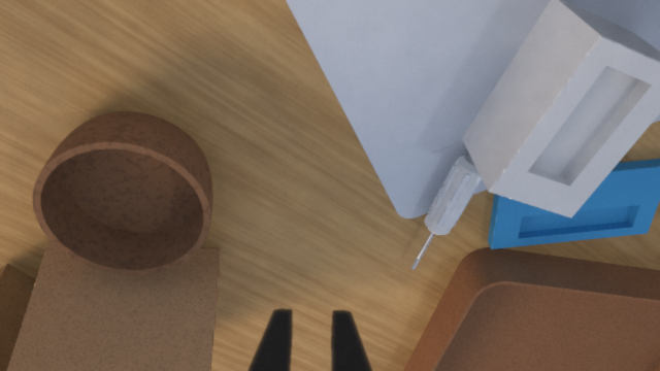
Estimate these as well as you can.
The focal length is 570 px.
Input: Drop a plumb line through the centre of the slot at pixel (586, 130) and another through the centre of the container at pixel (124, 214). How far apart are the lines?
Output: Approx. 24.5 cm
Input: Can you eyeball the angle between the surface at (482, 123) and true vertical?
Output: Approx. 0°
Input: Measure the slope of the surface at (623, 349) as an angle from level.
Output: Approx. 0°
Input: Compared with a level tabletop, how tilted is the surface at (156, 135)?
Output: Approx. 87°
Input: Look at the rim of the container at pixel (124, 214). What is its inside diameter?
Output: Approx. 8.5 cm
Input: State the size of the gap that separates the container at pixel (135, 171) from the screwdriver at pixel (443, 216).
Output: Approx. 13.6 cm
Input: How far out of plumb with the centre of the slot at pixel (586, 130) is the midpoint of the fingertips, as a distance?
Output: Approx. 14.9 cm
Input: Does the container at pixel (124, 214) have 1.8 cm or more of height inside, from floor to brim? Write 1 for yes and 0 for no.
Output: 1
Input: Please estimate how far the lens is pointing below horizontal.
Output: Approx. 53°
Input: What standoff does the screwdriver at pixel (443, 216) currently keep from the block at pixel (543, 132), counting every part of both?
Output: Approx. 0.6 cm
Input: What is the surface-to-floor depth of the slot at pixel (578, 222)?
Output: Approx. 0.6 cm
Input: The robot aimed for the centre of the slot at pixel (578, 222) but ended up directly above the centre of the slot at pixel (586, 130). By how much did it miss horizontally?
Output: Approx. 11.0 cm
